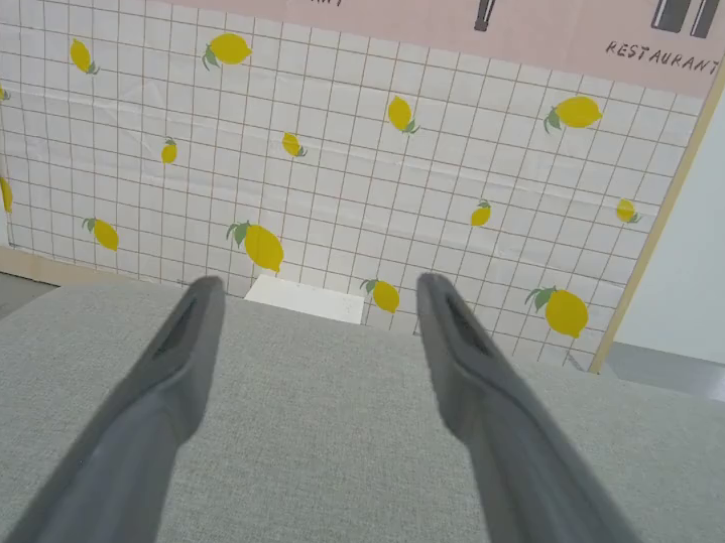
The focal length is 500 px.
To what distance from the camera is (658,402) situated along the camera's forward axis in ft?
1.505

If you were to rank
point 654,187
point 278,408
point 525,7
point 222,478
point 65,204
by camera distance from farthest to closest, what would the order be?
point 65,204, point 654,187, point 525,7, point 278,408, point 222,478

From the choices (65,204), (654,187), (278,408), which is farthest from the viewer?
(65,204)

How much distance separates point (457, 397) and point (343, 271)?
0.902 meters

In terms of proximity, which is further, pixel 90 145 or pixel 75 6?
pixel 90 145

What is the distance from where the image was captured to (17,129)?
3.020 feet

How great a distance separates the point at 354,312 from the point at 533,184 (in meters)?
0.393

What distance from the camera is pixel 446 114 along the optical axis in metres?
0.869

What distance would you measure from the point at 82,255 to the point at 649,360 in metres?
1.312

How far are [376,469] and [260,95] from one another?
73.6 cm

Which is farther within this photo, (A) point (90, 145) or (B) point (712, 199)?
(B) point (712, 199)

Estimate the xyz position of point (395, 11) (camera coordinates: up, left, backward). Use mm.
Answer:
(425, -53, -807)

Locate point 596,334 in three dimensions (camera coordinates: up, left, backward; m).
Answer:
(-0.120, -0.442, -1.010)

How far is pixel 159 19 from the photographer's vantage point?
0.822 m

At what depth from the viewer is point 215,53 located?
2.766ft

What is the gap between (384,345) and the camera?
18.11 inches

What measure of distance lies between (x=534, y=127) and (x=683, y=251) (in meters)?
0.494

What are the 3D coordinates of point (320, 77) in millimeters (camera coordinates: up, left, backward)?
(340, 75, -852)

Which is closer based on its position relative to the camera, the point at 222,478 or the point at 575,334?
the point at 222,478

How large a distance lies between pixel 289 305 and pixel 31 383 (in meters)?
0.609

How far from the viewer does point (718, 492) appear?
0.358 metres

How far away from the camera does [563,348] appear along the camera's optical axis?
102.7cm

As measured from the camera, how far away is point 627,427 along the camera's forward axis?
0.409m
